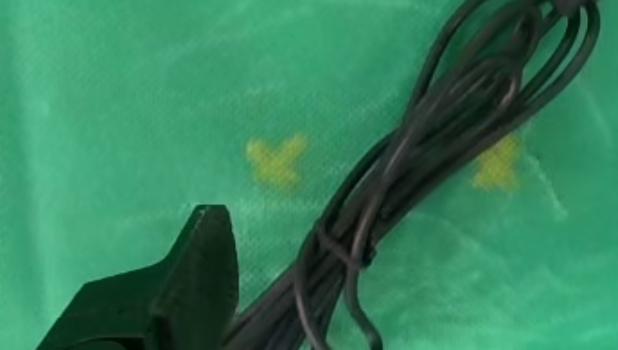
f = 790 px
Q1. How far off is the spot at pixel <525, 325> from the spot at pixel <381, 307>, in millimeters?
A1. 38 mm

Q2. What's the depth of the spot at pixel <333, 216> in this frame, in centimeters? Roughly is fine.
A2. 18 cm

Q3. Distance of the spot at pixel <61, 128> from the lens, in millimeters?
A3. 186 mm

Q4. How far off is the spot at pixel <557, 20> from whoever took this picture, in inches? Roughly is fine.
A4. 7 in

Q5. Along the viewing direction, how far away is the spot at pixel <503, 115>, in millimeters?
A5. 179 mm

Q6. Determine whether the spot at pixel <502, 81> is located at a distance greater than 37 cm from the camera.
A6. Nope

